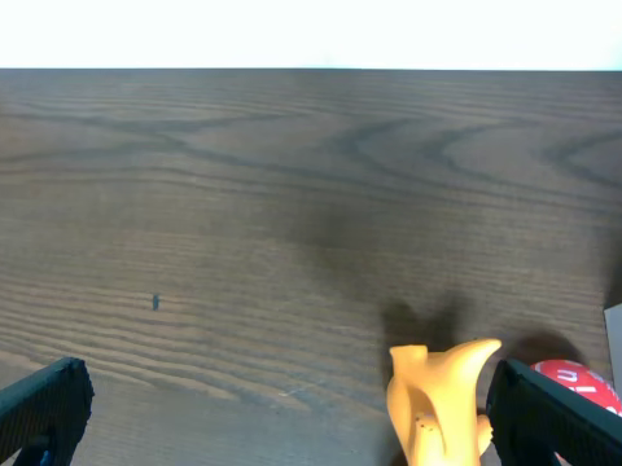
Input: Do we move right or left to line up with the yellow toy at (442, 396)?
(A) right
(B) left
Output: A
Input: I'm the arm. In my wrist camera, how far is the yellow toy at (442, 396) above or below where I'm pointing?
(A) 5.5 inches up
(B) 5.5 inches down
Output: B
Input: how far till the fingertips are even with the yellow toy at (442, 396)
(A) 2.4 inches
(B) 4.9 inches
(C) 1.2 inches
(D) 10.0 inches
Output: B
